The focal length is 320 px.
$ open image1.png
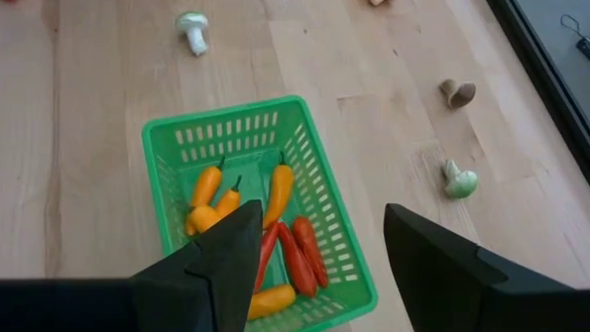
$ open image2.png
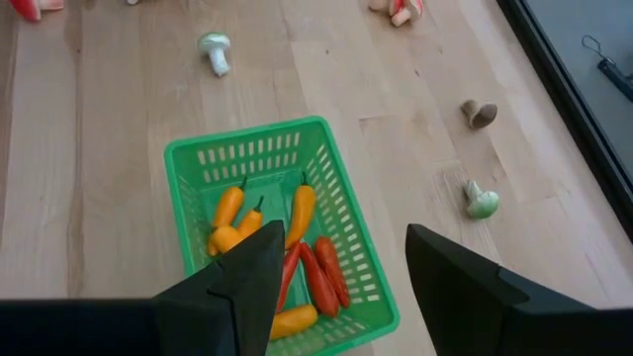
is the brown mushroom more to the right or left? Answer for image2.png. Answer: right
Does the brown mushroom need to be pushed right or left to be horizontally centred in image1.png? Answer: left
